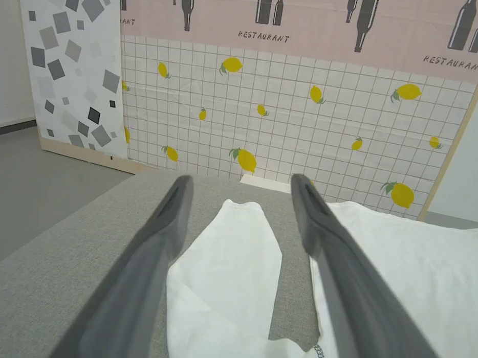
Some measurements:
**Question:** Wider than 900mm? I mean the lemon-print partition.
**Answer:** no

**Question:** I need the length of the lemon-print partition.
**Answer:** 1269mm

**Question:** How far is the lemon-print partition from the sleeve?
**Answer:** 743mm

